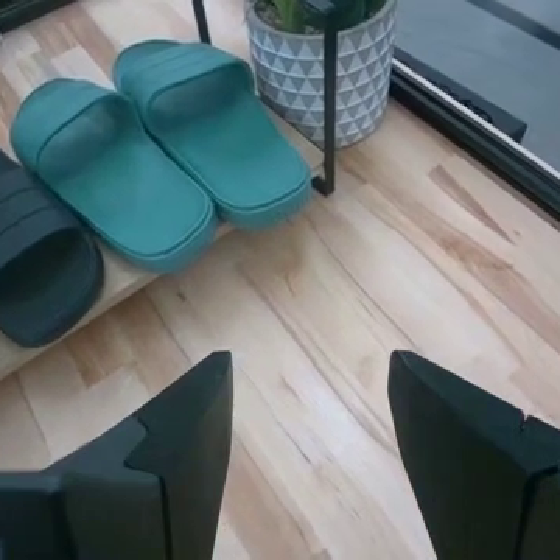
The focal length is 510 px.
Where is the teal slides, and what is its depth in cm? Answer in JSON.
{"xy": [115, 171], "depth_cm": 41.8}
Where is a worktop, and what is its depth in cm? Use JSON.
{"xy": [389, 296], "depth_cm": 41.2}
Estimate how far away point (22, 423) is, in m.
0.390
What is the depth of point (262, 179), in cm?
39.0
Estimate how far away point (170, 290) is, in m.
0.438
